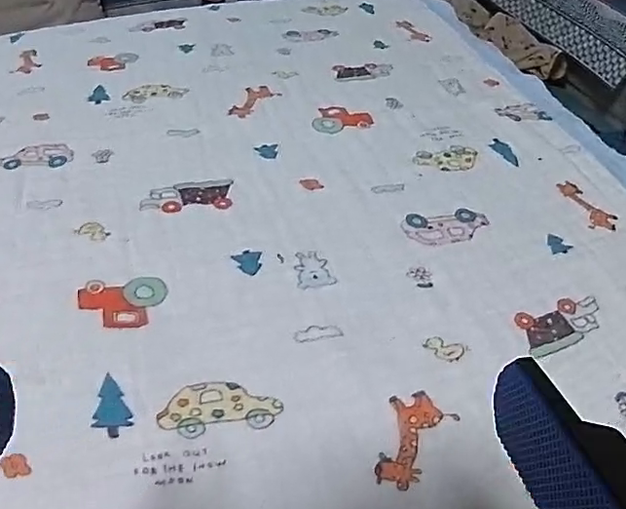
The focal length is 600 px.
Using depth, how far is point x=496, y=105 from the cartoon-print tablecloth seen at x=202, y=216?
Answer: 26.2 cm
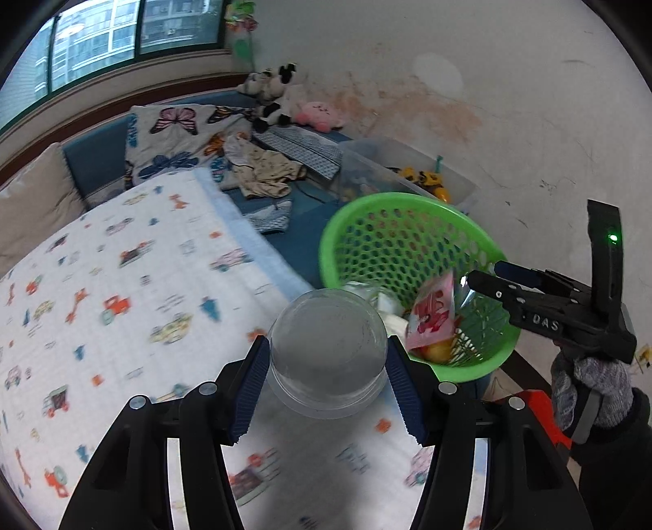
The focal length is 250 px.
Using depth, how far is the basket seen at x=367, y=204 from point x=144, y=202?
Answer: 36.1 cm
